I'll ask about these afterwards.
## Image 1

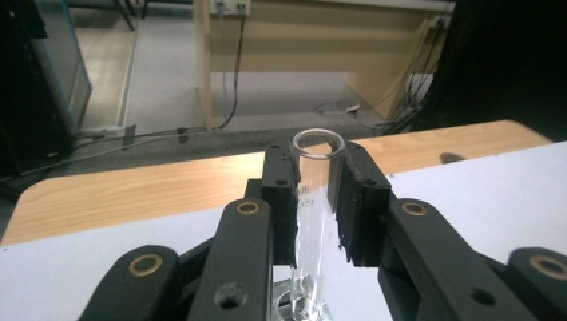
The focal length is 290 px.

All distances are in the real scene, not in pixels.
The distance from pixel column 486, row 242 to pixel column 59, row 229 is 0.42m.
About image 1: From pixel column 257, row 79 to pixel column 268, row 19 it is 0.86m.
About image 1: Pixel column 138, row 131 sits 1.50m from the camera.
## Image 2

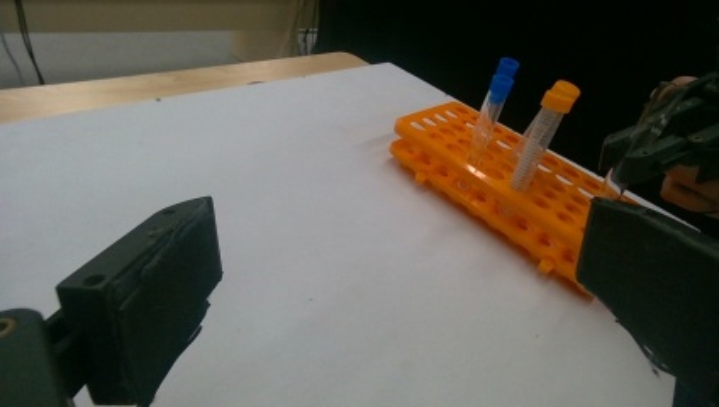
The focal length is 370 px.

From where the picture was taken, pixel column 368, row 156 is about 0.40m away.
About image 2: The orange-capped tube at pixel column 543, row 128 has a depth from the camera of 0.29m.
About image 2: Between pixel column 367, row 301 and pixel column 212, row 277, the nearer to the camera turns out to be pixel column 212, row 277.
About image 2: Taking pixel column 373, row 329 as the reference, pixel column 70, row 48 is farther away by 1.55m.
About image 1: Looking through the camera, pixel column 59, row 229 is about 0.27m away.
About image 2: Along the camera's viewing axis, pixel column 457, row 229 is 0.34m out.
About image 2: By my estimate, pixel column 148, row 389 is 0.06m from the camera.
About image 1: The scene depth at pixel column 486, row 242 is 0.29m.
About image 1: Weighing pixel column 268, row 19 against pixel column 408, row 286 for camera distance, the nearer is pixel column 408, row 286.
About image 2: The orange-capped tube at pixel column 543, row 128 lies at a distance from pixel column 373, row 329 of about 0.20m.
